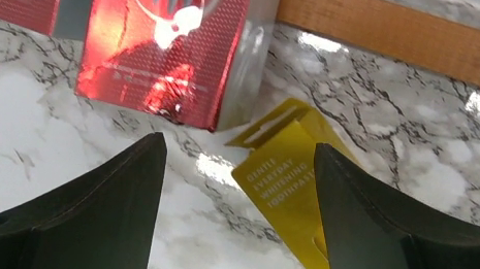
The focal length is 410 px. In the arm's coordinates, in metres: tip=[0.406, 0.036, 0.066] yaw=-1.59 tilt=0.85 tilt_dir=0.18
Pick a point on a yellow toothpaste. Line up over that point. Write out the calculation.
Yellow toothpaste: at (296, 191)
Where the gripper would land: (255, 140)
Gap right in the picture ≈ 0.021 m
Gap up in the picture ≈ -0.018 m
Picture right, in the arm's axes = (cos(yaw), sin(yaw)) = (cos(-1.59), sin(-1.59)) = (-0.019, -1.000)
Picture up, in the arm's axes = (-sin(yaw), cos(yaw)) = (1.000, -0.019)
Move = gap right × picture right + gap up × picture up = 0.021 × (-0.019, -1.000) + (-0.018) × (1.000, -0.019) = (-0.018, -0.021) m
Goal = tip + move = (0.406, 0.036) + (-0.018, -0.021) = (0.388, 0.015) m
Distance to move = √((-0.018)² + (-0.021)²) = 0.028 m
Already lined up (within 0.02 m)? 0.028 ≥ 0.02, so no
